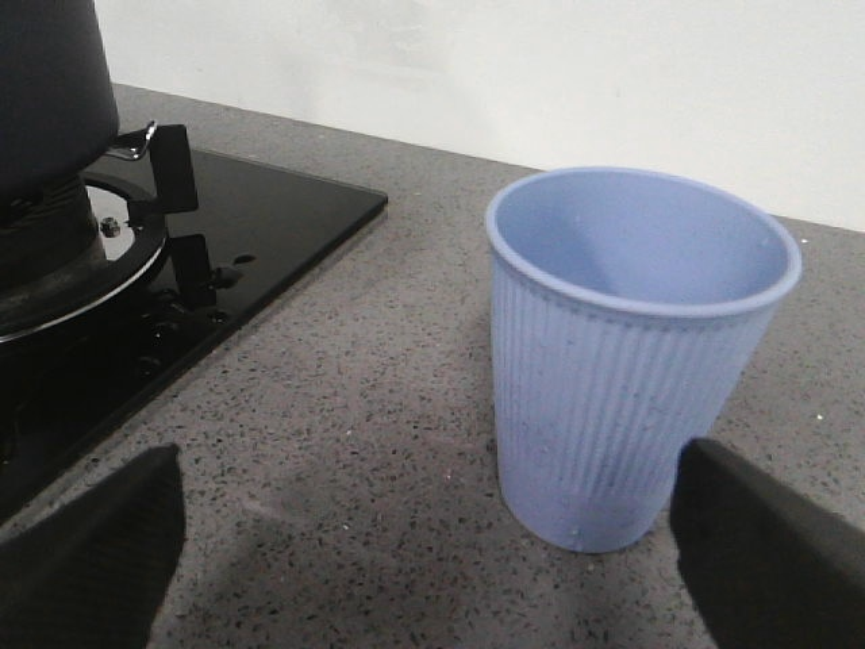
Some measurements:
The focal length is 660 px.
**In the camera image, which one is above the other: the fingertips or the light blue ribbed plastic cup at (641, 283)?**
the light blue ribbed plastic cup at (641, 283)

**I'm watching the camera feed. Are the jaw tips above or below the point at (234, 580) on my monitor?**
above

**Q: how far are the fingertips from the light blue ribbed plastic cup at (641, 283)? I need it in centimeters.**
13.3 cm

